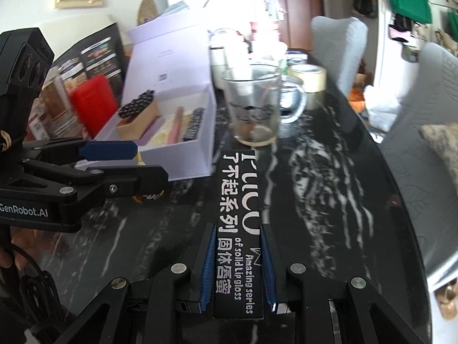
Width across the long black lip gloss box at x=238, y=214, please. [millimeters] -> It measures about 25 millimeters.
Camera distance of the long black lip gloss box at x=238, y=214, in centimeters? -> Depth: 12.0 centimeters.
